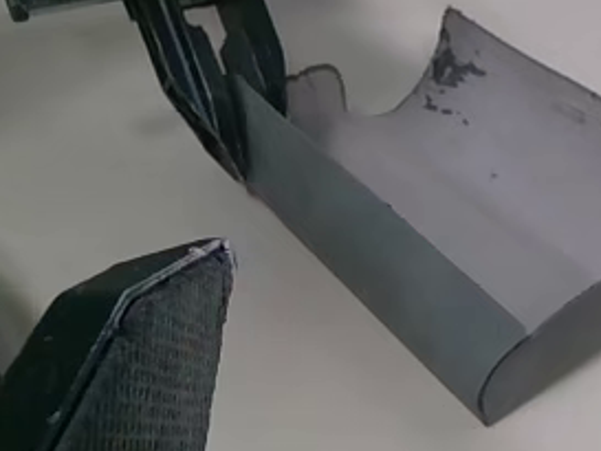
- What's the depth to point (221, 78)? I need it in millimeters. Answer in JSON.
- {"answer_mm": 311}
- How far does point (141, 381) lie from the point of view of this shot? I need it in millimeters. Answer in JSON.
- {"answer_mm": 77}
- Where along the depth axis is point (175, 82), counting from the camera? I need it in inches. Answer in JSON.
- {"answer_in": 11.9}
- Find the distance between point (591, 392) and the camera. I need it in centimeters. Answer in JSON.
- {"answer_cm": 23.9}
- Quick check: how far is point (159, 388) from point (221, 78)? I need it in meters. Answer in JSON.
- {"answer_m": 0.240}
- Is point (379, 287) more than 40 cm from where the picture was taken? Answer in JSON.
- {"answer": false}
